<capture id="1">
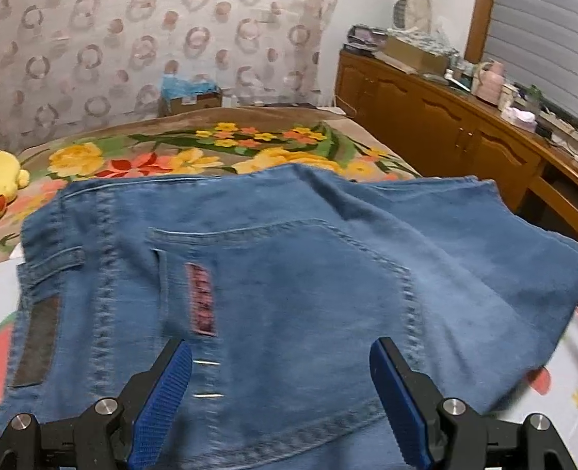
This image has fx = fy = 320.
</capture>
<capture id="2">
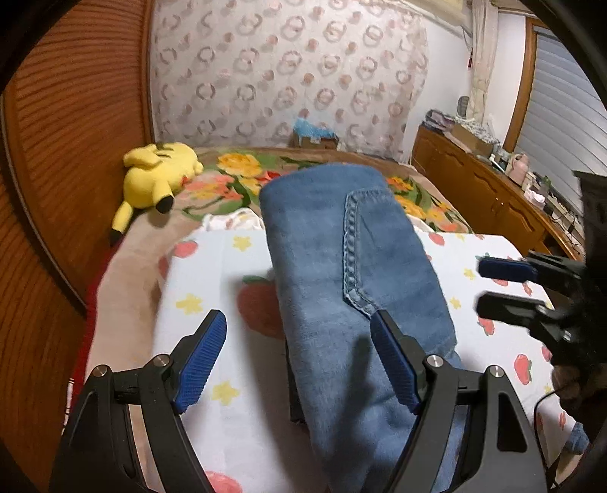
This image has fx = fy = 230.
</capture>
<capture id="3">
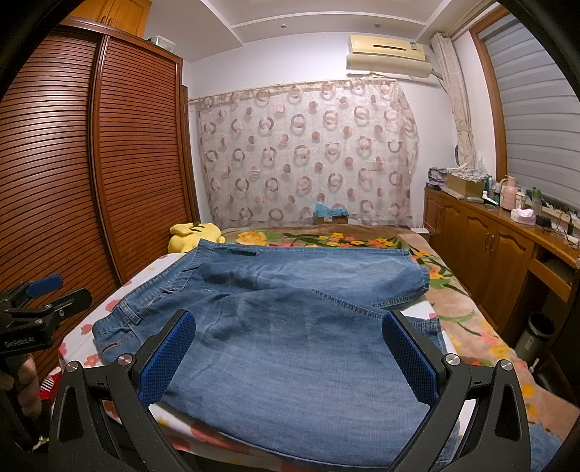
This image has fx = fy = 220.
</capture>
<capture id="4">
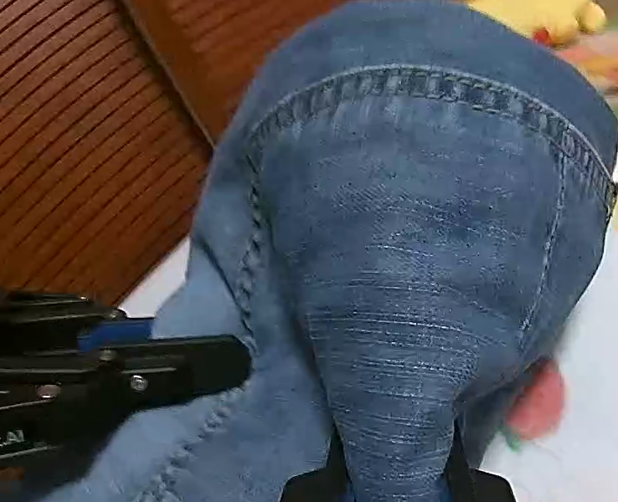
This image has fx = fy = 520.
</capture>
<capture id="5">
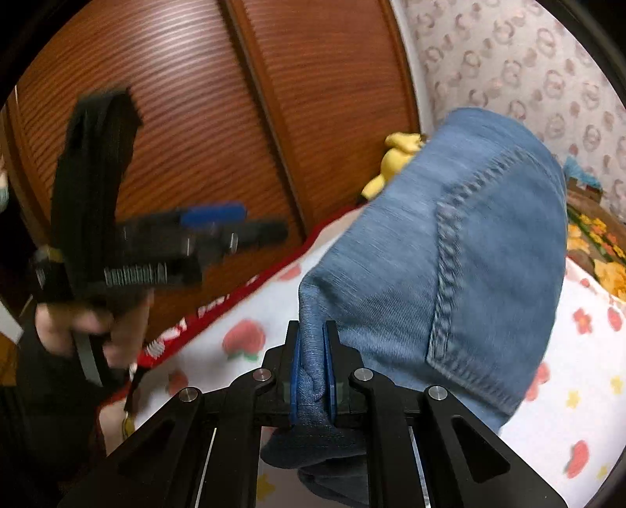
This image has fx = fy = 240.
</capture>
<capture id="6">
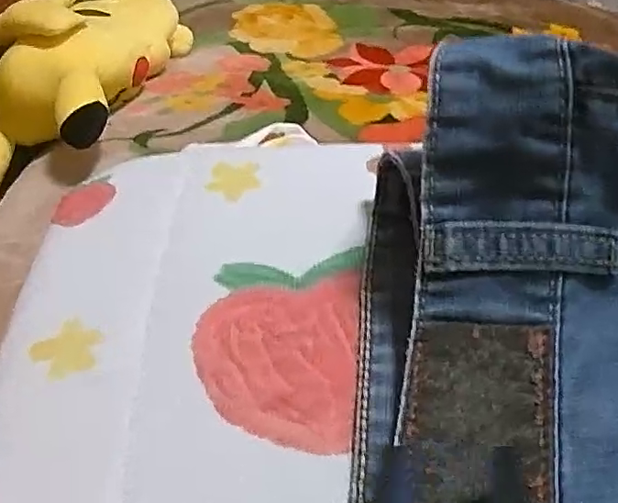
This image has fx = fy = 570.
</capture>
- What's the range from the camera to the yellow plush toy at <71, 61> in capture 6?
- About 0.668 m
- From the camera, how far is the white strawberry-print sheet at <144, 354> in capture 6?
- About 0.181 m
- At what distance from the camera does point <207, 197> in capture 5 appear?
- About 0.655 m
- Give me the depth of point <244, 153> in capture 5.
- About 0.655 m
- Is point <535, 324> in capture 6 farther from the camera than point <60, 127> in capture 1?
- No
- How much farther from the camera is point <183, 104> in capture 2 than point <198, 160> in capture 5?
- 0.816 m
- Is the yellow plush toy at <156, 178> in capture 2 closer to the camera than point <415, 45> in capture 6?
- Yes
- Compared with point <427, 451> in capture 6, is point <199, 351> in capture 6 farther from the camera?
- Yes
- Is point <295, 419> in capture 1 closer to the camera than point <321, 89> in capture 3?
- Yes
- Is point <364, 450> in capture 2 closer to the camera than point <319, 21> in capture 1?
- Yes
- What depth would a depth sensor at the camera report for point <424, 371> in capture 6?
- About 0.155 m
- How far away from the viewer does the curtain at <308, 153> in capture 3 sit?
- About 2.099 m
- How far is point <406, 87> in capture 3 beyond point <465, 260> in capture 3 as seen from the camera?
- About 0.416 m
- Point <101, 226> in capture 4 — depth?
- About 0.728 m
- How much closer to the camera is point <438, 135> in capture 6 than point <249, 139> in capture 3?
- 2.001 m
